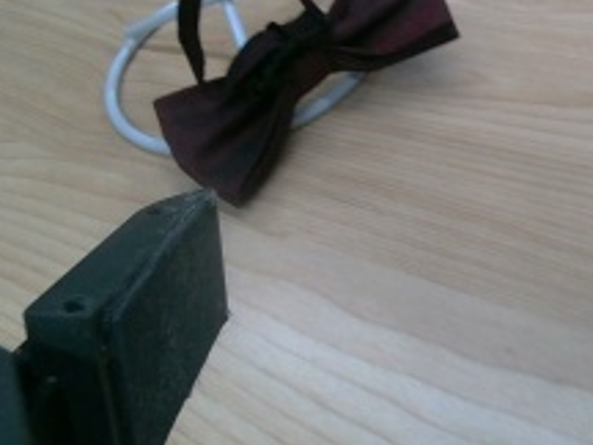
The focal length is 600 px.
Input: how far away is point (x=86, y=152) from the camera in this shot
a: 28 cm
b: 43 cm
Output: a
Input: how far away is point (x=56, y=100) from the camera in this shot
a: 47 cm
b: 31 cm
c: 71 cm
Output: b
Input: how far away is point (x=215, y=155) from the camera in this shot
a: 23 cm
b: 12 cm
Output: a
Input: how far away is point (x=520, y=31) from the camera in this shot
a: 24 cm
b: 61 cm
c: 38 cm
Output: a
